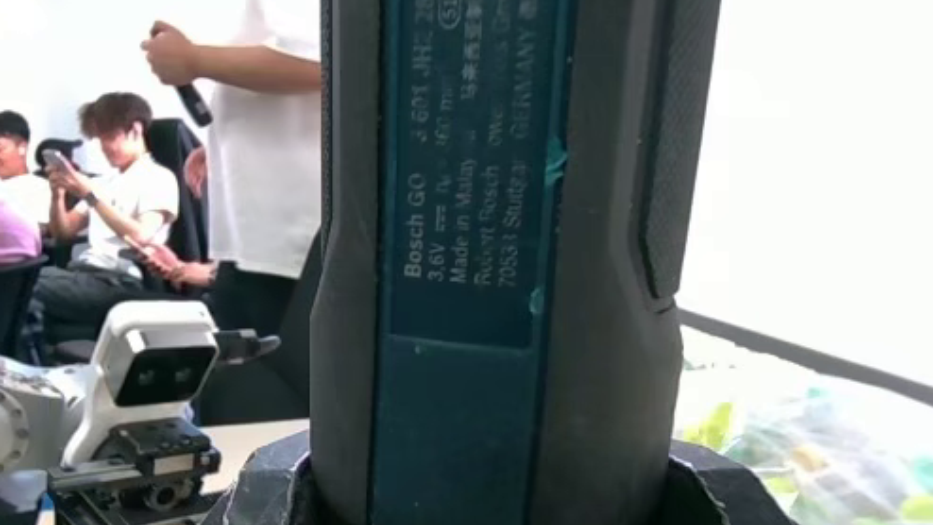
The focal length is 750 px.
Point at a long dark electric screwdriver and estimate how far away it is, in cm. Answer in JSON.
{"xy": [522, 61], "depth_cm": 5.8}
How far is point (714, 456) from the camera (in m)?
0.079
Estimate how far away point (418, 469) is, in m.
0.069
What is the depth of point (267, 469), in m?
0.078
